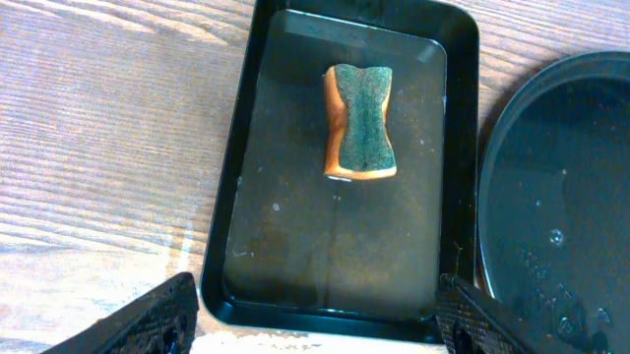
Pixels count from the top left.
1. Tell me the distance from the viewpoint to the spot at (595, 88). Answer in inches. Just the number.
12.6
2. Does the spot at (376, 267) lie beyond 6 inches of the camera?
yes
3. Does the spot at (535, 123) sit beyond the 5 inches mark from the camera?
yes
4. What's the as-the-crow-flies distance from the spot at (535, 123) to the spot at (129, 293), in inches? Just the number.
14.8
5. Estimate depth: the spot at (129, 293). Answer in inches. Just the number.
8.9
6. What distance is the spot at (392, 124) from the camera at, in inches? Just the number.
11.1
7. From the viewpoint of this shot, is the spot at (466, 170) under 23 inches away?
yes
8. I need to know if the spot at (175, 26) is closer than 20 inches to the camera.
yes
